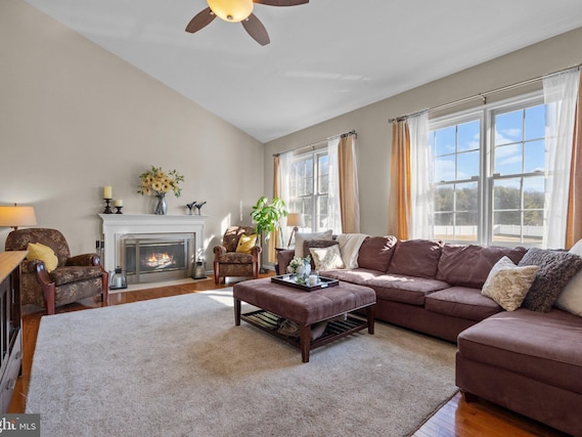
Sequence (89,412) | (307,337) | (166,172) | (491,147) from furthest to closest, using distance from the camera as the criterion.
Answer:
1. (166,172)
2. (491,147)
3. (307,337)
4. (89,412)

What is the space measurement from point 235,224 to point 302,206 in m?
1.51

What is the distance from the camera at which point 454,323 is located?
2577 mm

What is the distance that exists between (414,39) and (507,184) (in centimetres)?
186

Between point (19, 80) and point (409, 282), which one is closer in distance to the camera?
point (409, 282)

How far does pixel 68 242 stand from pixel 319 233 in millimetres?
3798

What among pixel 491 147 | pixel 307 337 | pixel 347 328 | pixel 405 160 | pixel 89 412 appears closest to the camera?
pixel 89 412

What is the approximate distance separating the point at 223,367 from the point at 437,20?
365 centimetres

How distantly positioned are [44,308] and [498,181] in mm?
5513

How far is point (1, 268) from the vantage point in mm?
1484

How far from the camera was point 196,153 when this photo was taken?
19.4 ft

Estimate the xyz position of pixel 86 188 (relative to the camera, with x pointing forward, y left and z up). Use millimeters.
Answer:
(4821, 3185, 462)

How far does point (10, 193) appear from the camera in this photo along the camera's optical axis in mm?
4243

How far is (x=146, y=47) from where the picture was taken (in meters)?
4.55

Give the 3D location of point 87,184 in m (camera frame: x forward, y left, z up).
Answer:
(4.83, 3.17, 0.53)

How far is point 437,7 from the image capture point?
2.80 m

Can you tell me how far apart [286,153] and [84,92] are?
347 cm

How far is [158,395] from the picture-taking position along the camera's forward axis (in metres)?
1.91

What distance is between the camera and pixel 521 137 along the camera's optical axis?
3199 millimetres

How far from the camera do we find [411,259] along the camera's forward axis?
11.7 feet

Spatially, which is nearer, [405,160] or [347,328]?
[347,328]

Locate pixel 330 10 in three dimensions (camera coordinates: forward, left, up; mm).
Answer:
(3069, -405, 2093)

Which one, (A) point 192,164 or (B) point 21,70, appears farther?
(A) point 192,164
